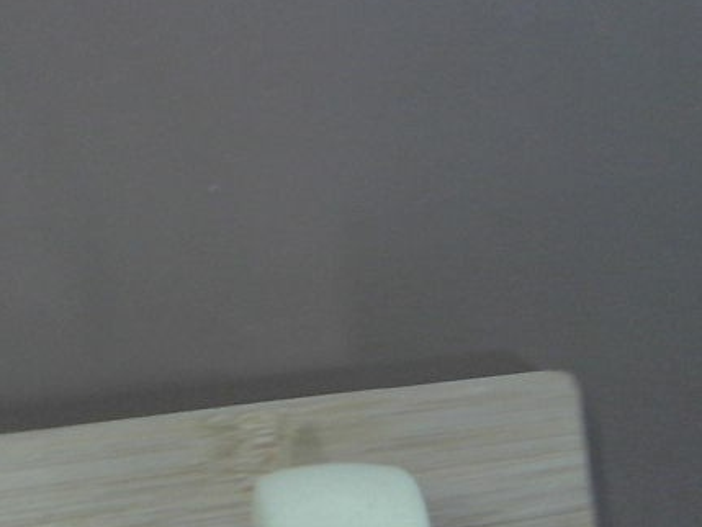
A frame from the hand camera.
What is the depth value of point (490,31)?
about 9.0 in
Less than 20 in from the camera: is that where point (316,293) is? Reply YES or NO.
YES
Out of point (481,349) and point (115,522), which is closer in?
point (115,522)
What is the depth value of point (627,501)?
about 8.7 in
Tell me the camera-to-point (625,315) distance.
about 9.0 in
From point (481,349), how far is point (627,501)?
about 2.3 in
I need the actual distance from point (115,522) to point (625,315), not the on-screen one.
about 5.9 in
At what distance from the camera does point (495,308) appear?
about 8.6 in
